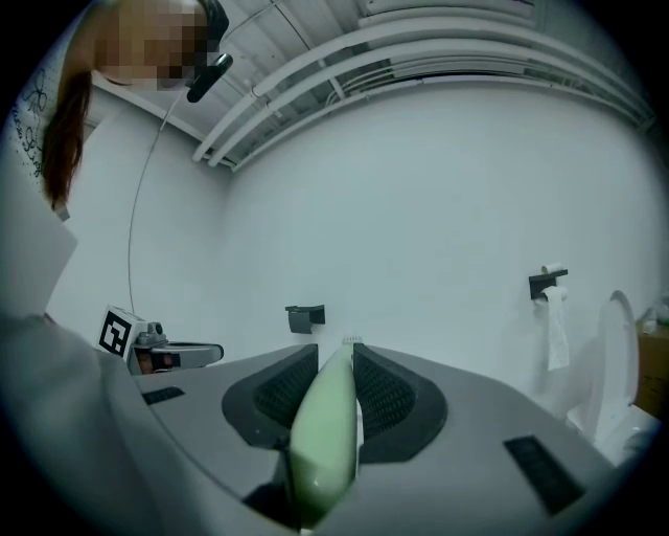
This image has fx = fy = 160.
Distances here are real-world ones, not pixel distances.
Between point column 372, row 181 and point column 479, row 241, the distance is 589 mm.
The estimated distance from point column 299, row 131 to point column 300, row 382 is 1672 mm.
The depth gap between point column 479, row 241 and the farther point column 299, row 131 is 601 mm.
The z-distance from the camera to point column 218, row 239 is 1352 mm.
